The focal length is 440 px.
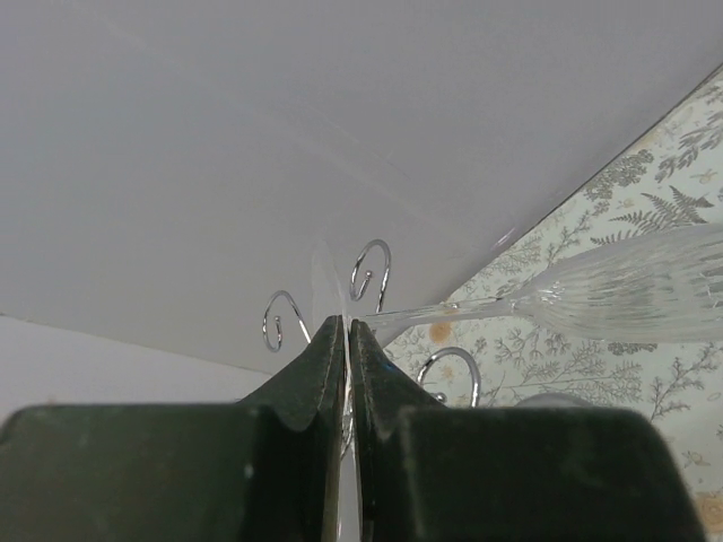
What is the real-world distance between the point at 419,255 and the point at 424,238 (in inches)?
1.23

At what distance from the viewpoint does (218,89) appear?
1.344ft

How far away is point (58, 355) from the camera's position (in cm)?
55.0

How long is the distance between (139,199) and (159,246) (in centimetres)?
6.8

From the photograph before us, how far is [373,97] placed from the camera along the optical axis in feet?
1.458

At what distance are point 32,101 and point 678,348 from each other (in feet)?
2.101

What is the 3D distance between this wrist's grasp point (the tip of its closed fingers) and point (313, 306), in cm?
50.7

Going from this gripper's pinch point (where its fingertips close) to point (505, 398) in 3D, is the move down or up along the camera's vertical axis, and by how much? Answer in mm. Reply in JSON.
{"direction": "down", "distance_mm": 135}

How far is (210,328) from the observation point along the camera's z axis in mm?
636

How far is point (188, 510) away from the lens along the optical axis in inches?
1.14

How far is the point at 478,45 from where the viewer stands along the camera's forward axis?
16.85 inches

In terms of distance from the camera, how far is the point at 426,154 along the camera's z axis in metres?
0.507

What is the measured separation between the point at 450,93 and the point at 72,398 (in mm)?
560

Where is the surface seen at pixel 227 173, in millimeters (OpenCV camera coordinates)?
(-133, -109, 472)

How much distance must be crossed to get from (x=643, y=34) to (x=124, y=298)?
0.663 meters

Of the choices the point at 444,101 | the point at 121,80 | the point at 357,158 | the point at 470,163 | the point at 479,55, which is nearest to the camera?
the point at 121,80

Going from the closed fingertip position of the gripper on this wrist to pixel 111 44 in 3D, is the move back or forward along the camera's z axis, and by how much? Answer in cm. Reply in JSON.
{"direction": "forward", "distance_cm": 21.8}

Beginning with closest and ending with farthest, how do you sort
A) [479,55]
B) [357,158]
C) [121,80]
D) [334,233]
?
[121,80], [479,55], [357,158], [334,233]

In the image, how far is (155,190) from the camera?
0.468 m

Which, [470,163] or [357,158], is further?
[470,163]

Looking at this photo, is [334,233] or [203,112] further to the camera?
[334,233]

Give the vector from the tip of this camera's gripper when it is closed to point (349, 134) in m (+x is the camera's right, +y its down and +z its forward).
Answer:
(-0.002, -0.167, 0.321)

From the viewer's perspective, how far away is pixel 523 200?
58.7cm

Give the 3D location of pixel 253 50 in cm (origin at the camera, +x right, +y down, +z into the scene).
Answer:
(-8.8, -20.0, 39.1)

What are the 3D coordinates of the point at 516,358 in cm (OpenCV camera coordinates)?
(20.6, 10.5, 55.4)

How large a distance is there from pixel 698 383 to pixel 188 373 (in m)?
0.617
